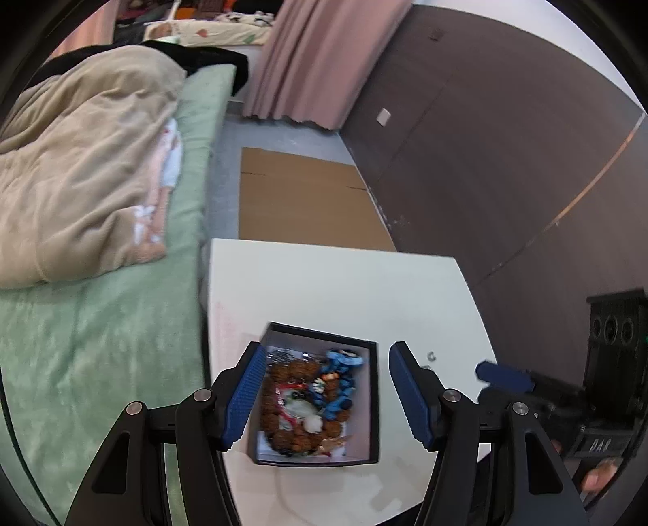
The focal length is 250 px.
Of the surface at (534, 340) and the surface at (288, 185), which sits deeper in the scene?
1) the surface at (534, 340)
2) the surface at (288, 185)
2
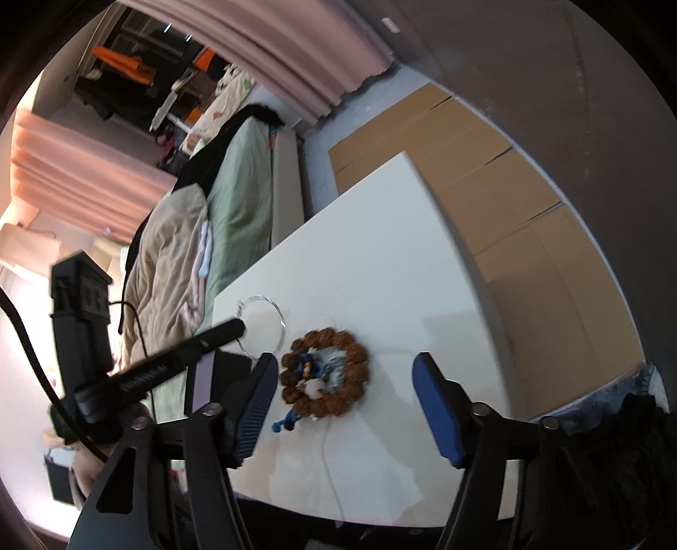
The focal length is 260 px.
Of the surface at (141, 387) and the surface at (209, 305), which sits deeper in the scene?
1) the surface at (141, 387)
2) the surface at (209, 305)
2
